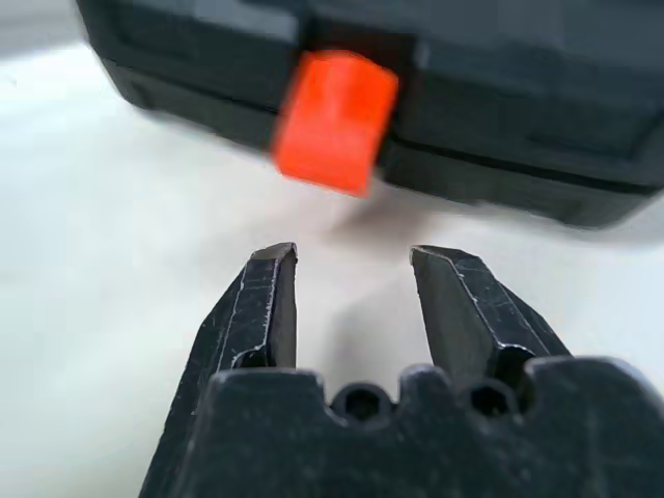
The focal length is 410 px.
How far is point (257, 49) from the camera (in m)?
0.13
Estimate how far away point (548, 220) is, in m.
0.17
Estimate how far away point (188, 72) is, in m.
0.15
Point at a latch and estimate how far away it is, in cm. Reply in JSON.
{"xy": [335, 118], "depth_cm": 11.7}
